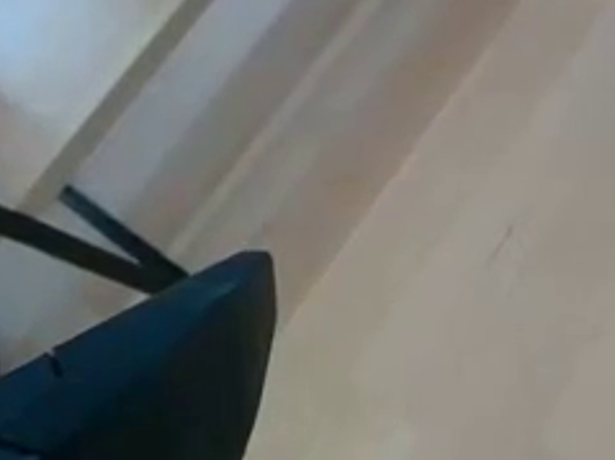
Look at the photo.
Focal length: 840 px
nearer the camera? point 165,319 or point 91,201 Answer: point 165,319
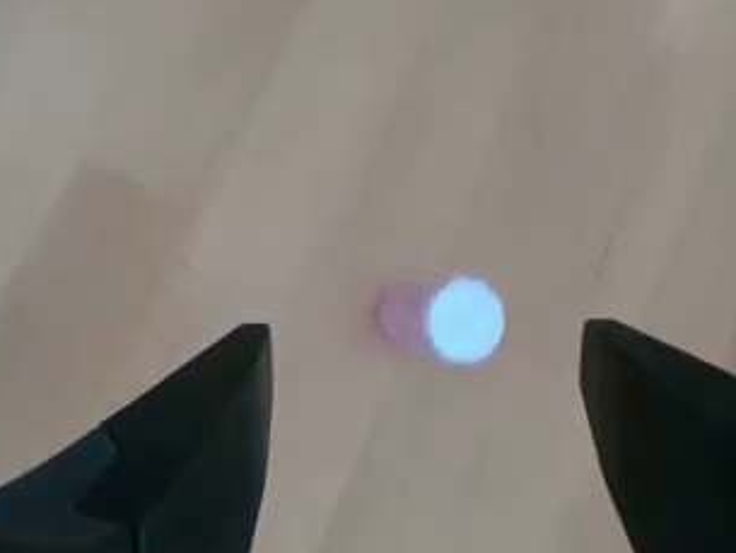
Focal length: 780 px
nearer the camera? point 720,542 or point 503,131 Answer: point 720,542
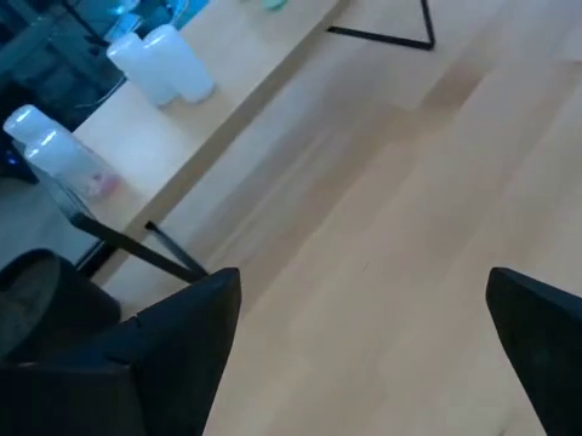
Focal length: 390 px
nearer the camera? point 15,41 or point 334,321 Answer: point 334,321
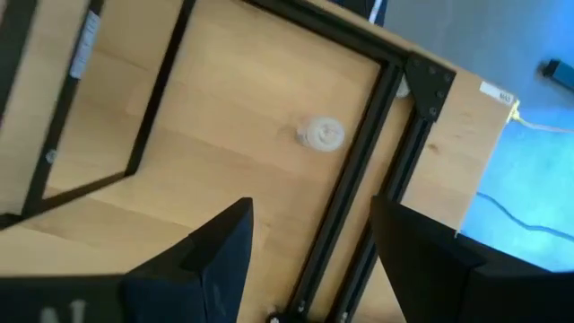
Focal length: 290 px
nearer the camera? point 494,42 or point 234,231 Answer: point 234,231
